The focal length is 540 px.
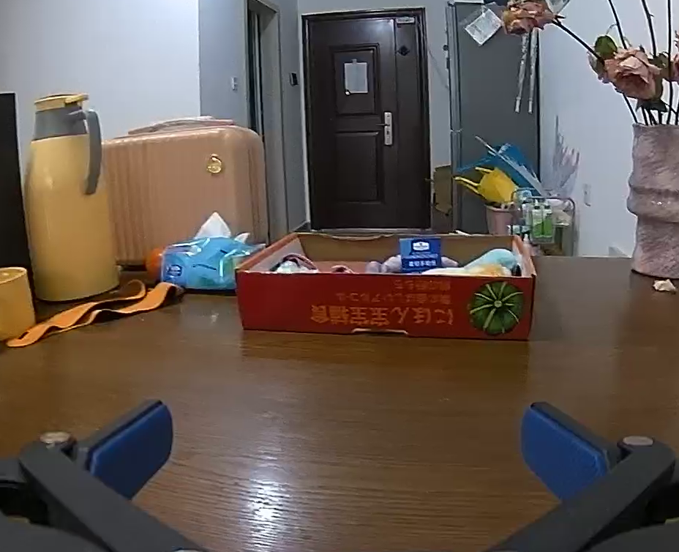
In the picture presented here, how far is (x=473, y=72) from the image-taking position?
3145mm

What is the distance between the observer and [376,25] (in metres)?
4.814

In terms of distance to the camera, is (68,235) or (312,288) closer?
(312,288)

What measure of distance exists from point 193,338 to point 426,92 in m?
4.746

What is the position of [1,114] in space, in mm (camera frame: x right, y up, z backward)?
(-505, 241, -675)

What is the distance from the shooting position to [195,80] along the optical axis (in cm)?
299.3

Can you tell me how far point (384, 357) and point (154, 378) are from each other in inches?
9.02

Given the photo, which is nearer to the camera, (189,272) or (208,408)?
(208,408)

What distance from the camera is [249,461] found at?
1.215 feet

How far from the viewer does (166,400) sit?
46.2 cm

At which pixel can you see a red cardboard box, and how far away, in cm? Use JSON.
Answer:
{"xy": [385, 310], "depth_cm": 58.0}

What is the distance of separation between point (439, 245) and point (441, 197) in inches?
158.47

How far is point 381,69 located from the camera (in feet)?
16.142

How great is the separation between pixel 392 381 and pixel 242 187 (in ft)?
1.677

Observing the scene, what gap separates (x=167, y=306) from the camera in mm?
727

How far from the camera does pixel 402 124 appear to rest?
501.4 cm

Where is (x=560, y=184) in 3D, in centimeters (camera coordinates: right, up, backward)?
(111.9, 46.3, -257.6)

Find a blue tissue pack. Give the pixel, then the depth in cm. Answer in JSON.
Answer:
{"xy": [205, 263], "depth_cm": 77.3}
